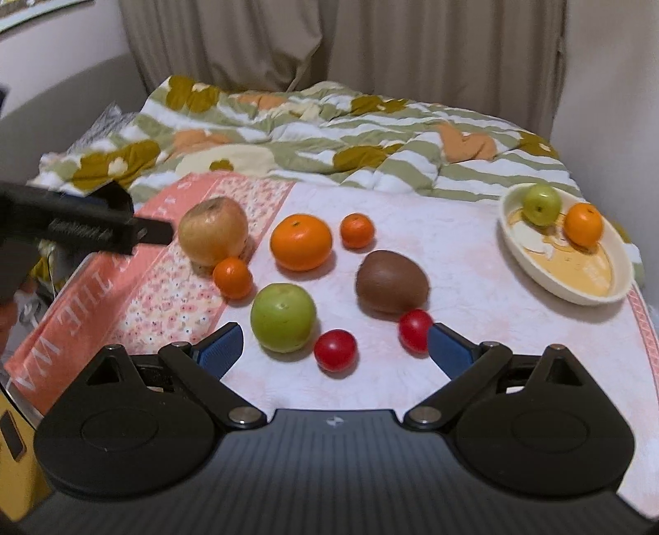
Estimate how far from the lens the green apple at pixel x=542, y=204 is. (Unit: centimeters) 30.1 centimeters
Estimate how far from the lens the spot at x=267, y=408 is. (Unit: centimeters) 20.0 centimeters
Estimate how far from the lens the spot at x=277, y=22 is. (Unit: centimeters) 102.8 centimeters
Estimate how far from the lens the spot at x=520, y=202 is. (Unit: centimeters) 34.0 centimeters
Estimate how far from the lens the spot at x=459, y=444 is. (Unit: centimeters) 4.6 centimeters
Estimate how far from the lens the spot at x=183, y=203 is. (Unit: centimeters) 37.7 centimeters
